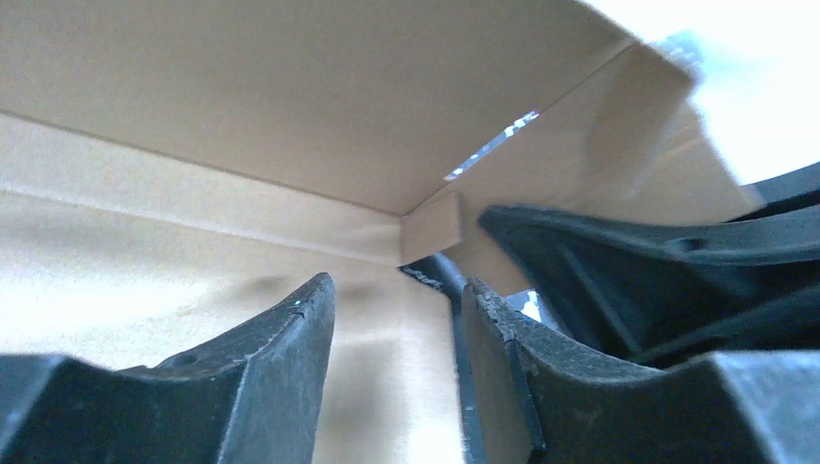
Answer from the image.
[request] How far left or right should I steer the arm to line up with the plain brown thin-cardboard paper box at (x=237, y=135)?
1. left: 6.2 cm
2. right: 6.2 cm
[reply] 1.
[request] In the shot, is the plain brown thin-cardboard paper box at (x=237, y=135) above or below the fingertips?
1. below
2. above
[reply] 2.
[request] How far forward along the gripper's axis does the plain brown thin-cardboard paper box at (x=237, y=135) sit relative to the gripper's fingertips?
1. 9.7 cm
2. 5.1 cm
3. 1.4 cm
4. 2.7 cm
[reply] 2.
